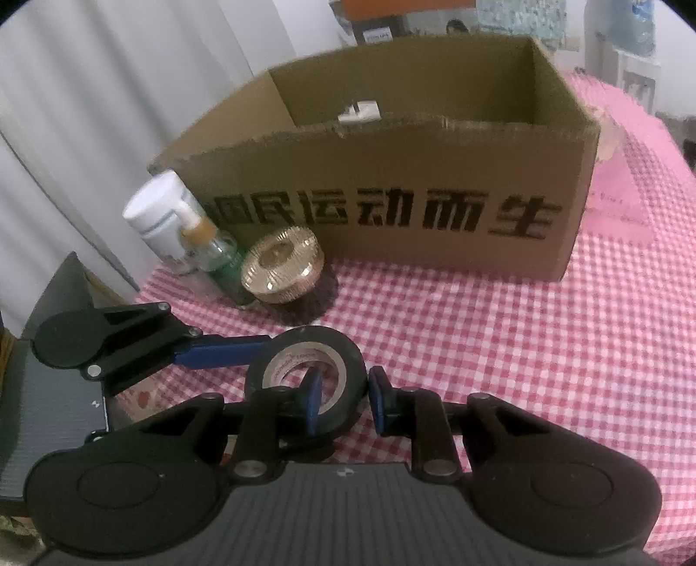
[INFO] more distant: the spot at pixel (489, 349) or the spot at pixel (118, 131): spot at pixel (118, 131)
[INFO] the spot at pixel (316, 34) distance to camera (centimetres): 112.2
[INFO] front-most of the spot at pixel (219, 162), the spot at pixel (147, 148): spot at pixel (219, 162)
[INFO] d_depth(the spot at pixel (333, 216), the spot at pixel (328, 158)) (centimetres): 3.9
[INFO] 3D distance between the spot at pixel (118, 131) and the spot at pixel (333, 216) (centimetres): 110.0
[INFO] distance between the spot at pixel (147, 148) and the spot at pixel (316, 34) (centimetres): 89.8
